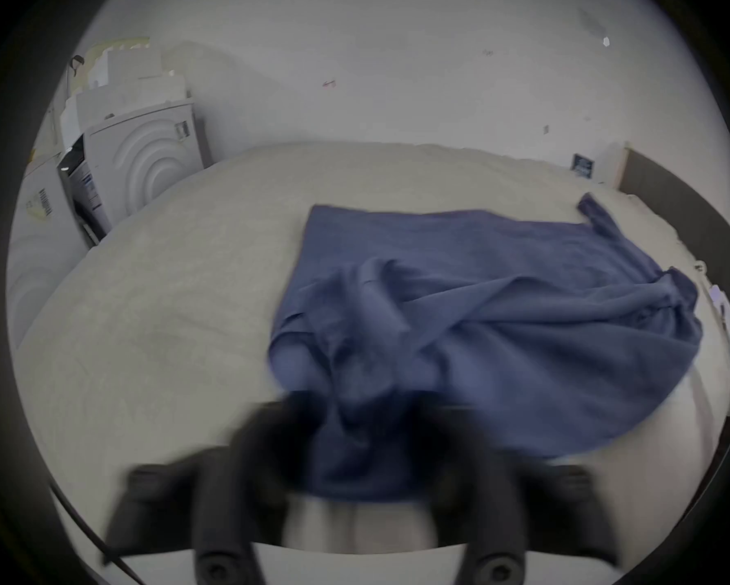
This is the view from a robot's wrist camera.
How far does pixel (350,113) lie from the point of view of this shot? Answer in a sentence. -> From where the picture was taken, pixel (350,113) is about 76.4 cm away.
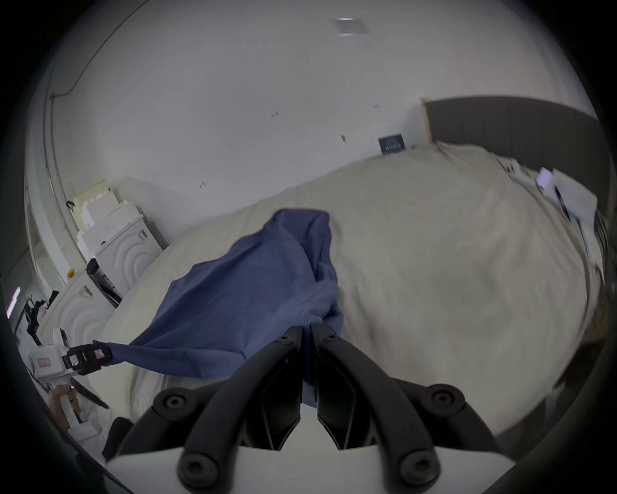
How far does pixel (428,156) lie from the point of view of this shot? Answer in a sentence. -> From where the picture was taken, pixel (428,156) is about 68.1 cm away.
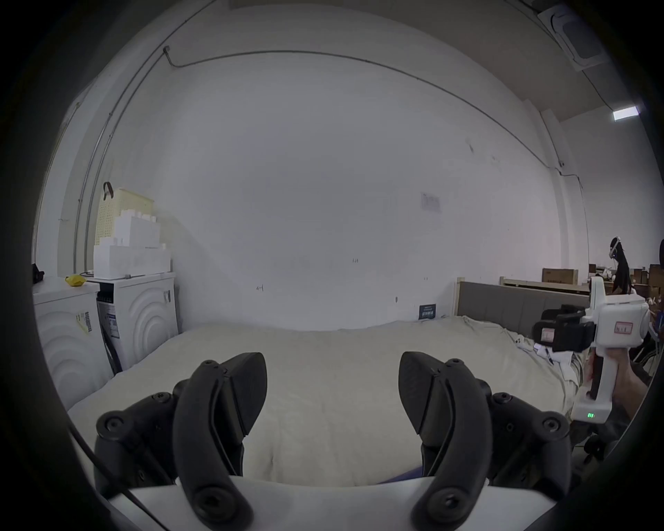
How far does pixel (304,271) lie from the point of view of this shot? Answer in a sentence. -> From where the picture was taken, pixel (304,271) is about 129.7 cm away.
